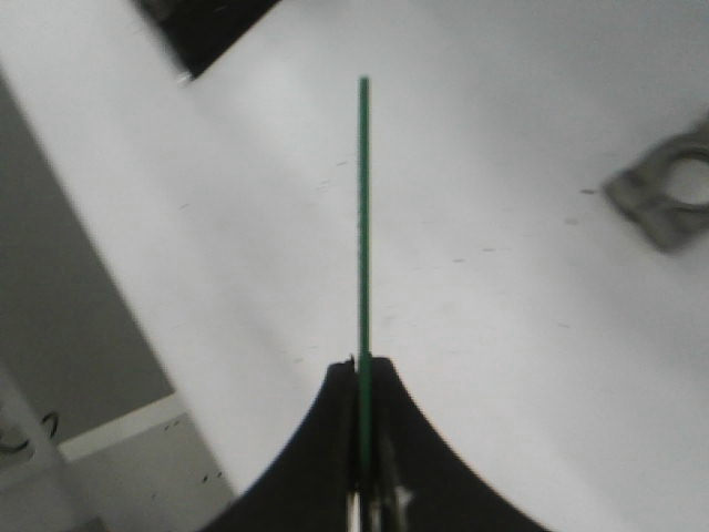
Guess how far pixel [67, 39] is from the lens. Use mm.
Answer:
about 378 millimetres
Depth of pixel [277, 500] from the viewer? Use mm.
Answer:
about 68 millimetres
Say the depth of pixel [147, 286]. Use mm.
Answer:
about 308 millimetres
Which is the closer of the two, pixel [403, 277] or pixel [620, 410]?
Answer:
pixel [620, 410]
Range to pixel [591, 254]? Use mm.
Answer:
about 237 millimetres
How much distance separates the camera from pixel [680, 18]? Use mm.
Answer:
about 248 millimetres
